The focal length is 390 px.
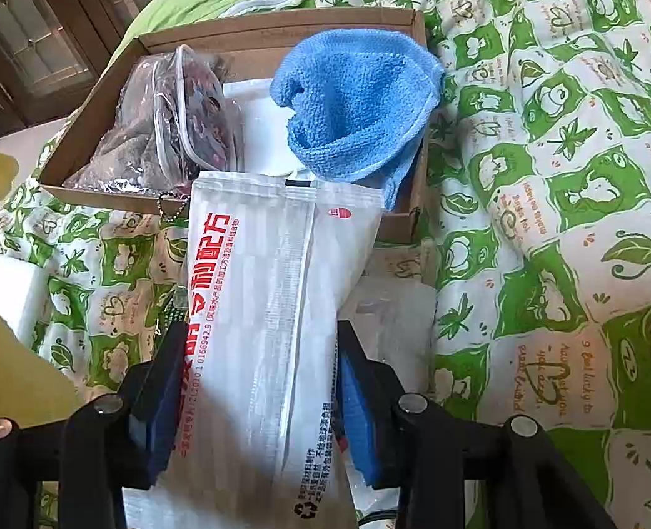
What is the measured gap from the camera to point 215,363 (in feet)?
0.32

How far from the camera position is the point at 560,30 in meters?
0.19

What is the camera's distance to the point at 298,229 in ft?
0.41

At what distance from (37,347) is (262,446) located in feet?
0.74

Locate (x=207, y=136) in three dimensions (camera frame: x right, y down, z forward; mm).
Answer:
(-73, -81, 225)

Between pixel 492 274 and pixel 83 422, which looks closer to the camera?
pixel 83 422

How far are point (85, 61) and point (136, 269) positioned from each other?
57.51 inches

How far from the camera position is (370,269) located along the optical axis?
213 mm

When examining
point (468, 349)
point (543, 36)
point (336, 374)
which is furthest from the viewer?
point (543, 36)

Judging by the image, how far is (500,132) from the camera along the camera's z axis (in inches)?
8.02

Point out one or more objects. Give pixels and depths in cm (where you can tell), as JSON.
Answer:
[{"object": "clear patterned pouch", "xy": [196, 114]}, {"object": "green-and-white patterned quilt", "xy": [609, 183]}, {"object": "box", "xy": [284, 27], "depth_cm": 30.7}, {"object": "blue cloth", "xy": [353, 108], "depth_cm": 20.7}]

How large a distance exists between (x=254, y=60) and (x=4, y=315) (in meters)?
0.31

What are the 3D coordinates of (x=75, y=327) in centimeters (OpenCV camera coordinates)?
(-16.8, 4.7, 22.1)

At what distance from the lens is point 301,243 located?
120 mm

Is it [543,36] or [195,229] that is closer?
[195,229]

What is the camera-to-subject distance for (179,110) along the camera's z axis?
0.678 ft

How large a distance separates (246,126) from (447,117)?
15.0cm

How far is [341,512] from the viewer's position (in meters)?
0.09
